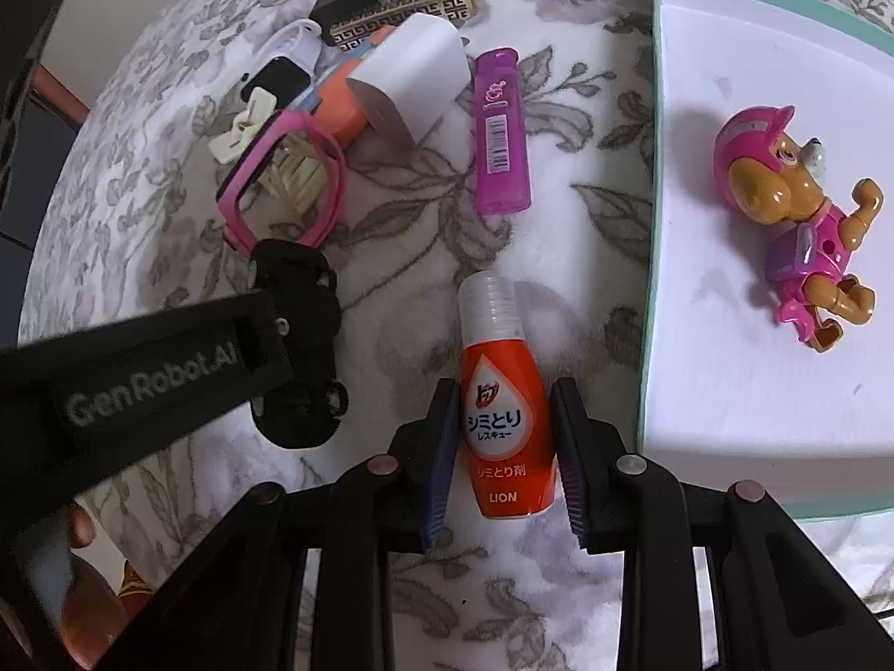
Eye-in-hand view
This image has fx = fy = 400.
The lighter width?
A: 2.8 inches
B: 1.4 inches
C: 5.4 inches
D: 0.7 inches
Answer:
D
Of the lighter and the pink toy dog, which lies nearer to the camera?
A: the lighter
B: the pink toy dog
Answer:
B
